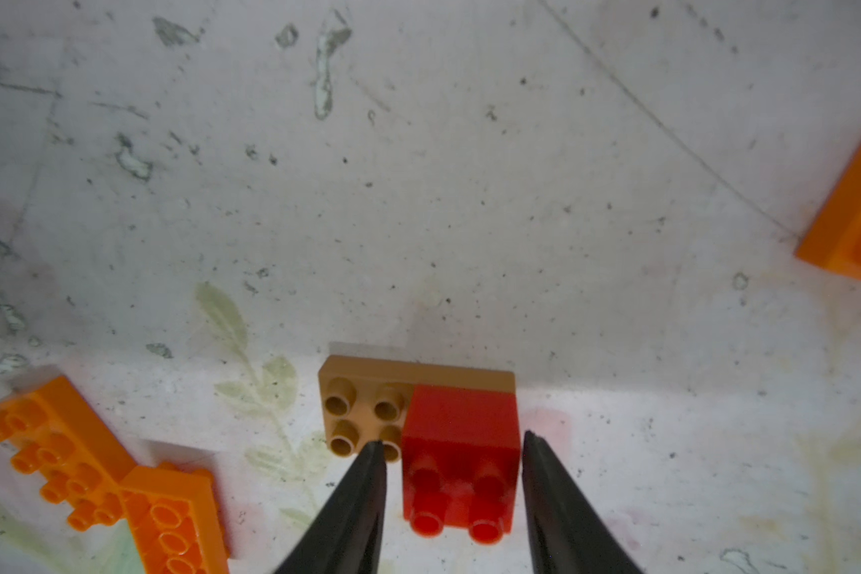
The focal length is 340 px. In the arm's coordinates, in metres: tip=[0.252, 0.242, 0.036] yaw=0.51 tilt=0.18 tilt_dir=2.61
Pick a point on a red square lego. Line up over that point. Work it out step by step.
Red square lego: pixel (461, 440)
Where the gripper would land: (453, 459)
Error right in the image ~ 0.003 m
Error up in the image ~ 0.009 m
Image right, in the arm's axes = (cos(yaw), sin(yaw)) = (cos(0.51), sin(0.51)) = (0.873, 0.488)
Image up, in the arm's axes = (-sin(yaw), cos(yaw)) = (-0.488, 0.873)
Move = error right * image right + error up * image up = 0.003 * (0.873, 0.488) + 0.009 * (-0.488, 0.873) = (-0.002, 0.009) m
Target = tip + move = (0.252, 0.242) + (-0.002, 0.009) = (0.250, 0.251) m
Distance to move = sqrt((-0.002)**2 + 0.009**2) = 0.009 m
Lined up already (within 0.02 m)? 0.009 < 0.02, so yes
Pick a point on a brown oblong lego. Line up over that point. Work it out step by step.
Brown oblong lego: pixel (370, 404)
Where the gripper would land: (453, 459)
Error right in the image ~ -0.028 m
Error up in the image ~ 0.004 m
Image right, in the arm's axes = (cos(yaw), sin(yaw)) = (cos(0.51), sin(0.51)) = (0.873, 0.488)
Image up, in the arm's axes = (-sin(yaw), cos(yaw)) = (-0.488, 0.873)
Move = error right * image right + error up * image up = -0.028 * (0.873, 0.488) + 0.004 * (-0.488, 0.873) = (-0.026, -0.010) m
Target = tip + move = (0.252, 0.242) + (-0.026, -0.010) = (0.226, 0.232) m
Distance to move = sqrt((-0.026)**2 + (-0.010)**2) = 0.028 m
Lined up already (within 0.02 m)? 0.028 >= 0.02, so no
